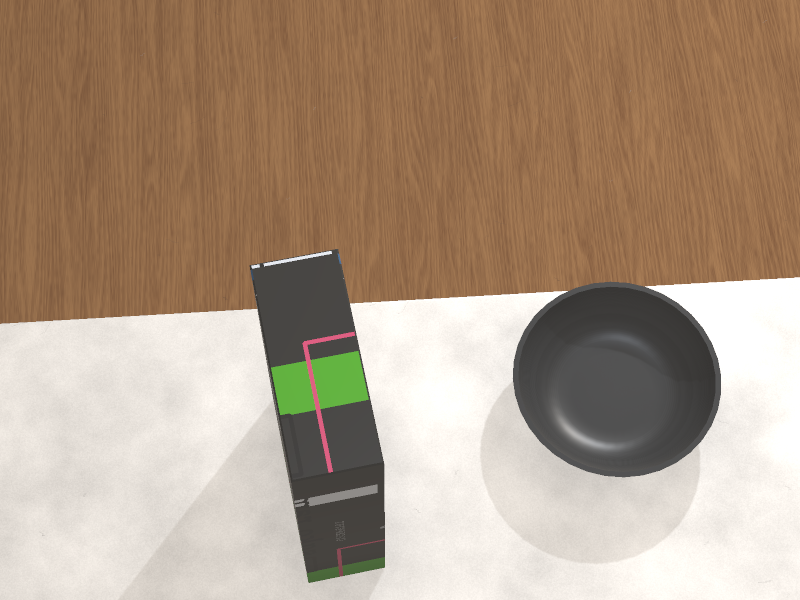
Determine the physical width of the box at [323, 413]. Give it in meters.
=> around 0.041 metres
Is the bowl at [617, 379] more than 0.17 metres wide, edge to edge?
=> no
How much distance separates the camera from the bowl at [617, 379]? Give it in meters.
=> around 0.955 metres
